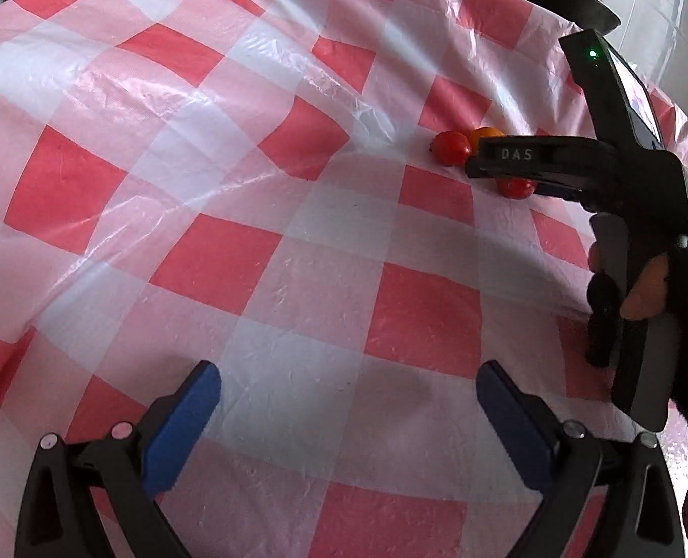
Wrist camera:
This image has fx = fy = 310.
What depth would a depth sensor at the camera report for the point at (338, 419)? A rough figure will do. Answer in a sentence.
The point at (338, 419) sits about 0.11 m away.
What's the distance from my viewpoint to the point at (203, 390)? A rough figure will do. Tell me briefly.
About 0.10 m from the camera.
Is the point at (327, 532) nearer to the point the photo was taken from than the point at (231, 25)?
Yes
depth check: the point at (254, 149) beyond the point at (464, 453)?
Yes
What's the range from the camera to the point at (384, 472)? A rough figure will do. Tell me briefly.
0.10 m, roughly.
